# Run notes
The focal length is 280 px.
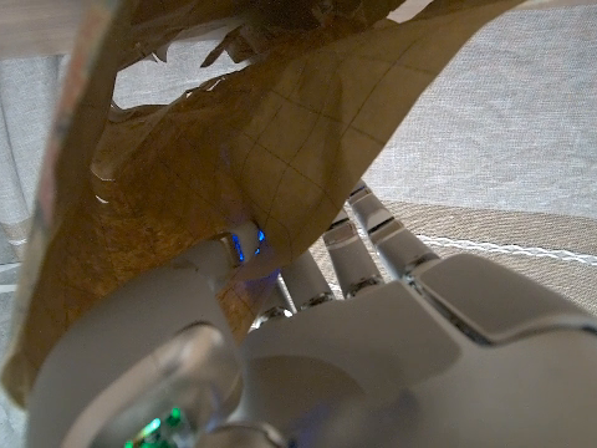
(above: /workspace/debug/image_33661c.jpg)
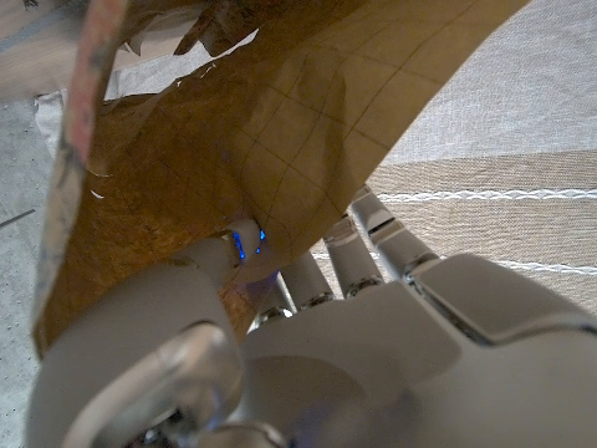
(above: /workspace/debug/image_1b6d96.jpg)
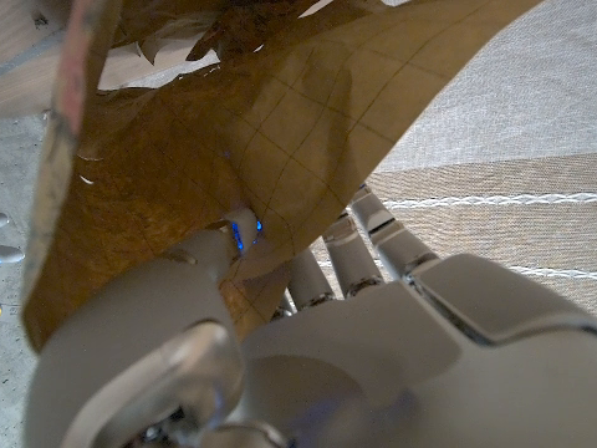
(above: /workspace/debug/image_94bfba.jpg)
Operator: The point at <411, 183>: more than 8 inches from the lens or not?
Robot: yep
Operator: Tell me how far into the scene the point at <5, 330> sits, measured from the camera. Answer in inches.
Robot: about 26.0 inches
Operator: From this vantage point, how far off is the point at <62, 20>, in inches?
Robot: about 9.8 inches
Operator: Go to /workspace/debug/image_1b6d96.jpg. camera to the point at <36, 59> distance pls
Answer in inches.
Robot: about 15.4 inches
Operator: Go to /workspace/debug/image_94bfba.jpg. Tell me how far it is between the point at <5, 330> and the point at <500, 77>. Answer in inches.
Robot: about 44.5 inches
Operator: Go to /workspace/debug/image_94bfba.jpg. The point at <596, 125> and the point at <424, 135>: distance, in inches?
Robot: about 7.4 inches
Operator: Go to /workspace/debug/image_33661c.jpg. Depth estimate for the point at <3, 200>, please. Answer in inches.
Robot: about 26.8 inches
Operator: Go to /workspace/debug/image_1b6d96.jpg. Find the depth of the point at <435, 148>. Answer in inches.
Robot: about 17.2 inches
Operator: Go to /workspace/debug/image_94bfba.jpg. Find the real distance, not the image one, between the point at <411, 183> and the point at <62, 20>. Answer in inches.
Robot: about 18.4 inches
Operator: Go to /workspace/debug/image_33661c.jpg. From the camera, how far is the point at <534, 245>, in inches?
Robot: about 16.4 inches
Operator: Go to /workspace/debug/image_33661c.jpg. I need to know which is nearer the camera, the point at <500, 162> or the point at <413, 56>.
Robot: the point at <413, 56>
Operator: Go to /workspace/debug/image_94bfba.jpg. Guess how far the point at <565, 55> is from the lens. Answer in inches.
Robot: about 13.8 inches
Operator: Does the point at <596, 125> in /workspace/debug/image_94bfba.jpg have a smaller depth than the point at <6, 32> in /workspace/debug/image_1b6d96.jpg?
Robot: nope
